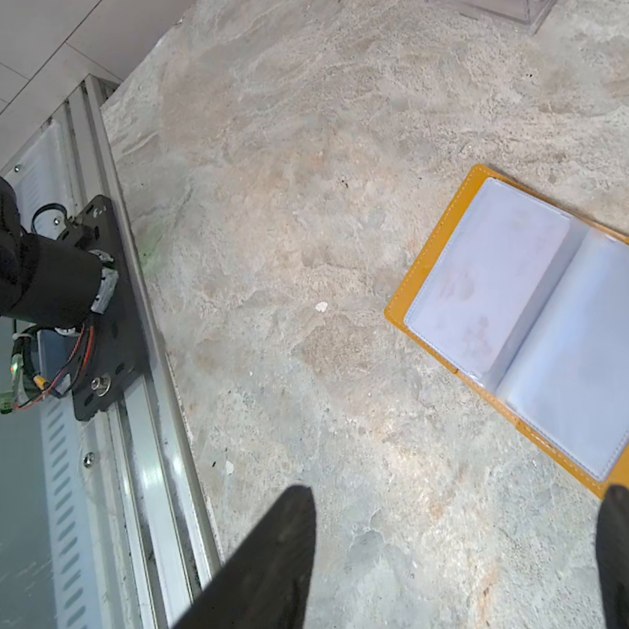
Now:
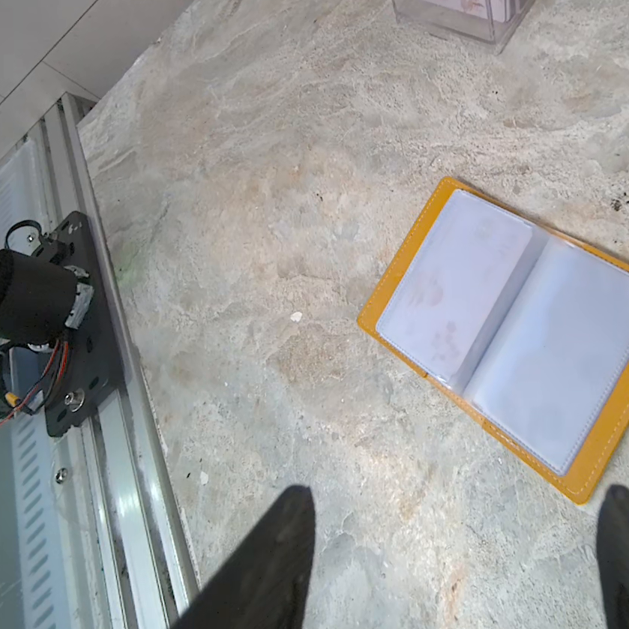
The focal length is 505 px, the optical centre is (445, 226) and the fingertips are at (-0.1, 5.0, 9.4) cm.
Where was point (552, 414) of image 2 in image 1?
[592, 417]
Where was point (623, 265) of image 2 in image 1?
out of view
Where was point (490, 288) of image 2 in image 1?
[525, 282]
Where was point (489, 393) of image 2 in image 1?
[524, 393]
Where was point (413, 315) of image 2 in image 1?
[443, 309]
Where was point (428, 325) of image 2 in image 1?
[459, 320]
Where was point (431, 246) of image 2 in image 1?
[462, 236]
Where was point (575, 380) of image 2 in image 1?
[617, 382]
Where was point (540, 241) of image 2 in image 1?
[578, 233]
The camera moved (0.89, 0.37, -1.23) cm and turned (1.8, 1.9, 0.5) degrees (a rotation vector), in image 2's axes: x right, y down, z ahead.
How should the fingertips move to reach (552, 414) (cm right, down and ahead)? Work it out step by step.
Match in image 1: (592, 417)
Lens distortion: small
Without the rotation = (592, 417) rotated by (-1.8, -1.9, -0.5) degrees = (577, 432)
Parallax in x = 577 − 552 = 25 px
Pixels from centre = 577 − 445 = 132 px
Depth = (focal length × move right − pixels from centre × move ahead) ÷ parallax = (505 × 0.89 − 132 × (-1.23)) ÷ 25 = (449.45 − (-162.36)) ÷ 25 = 611.81 ÷ 25 = 24.5 cm
Right of the camera ≈ 5.2 cm
Down from the camera ≈ 8.5 cm
From the fingertips = (right, down, depth) − fingertips = (5.2, 8.5, 24.5) − (-0.1, 5.0, 9.4) = (5.3, 3.5, 15.1) cm
If I closed now, would that point be between the fingertips? no
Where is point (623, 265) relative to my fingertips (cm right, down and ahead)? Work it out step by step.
Match in image 1: out of view, so can't triangulate
Estimated depth ≈ 25.7 cm
Right of the camera ≈ 9.1 cm
Down from the camera ≈ 1.8 cm
From the fingertips = (right, down, depth) − fingertips = (9.1, 1.8, 25.7) − (-0.1, 5.0, 9.4) = (9.2, -3.2, 16.3) cm
If I closed now, would that point be between the fingertips? no
